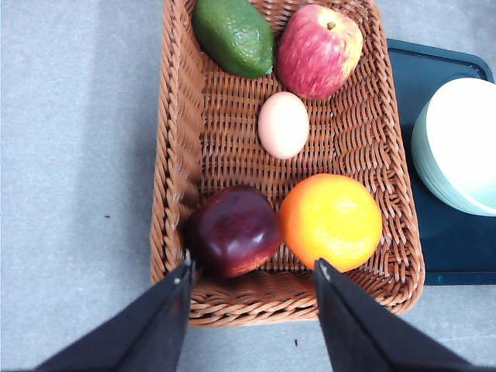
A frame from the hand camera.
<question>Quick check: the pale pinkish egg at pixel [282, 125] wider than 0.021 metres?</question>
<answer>yes</answer>
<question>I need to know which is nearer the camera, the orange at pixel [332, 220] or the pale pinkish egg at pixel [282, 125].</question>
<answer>the orange</answer>
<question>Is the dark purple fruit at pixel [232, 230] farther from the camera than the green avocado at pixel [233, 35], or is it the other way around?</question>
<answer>the green avocado</answer>
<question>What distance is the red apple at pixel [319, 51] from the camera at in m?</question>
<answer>approximately 0.284 metres</answer>
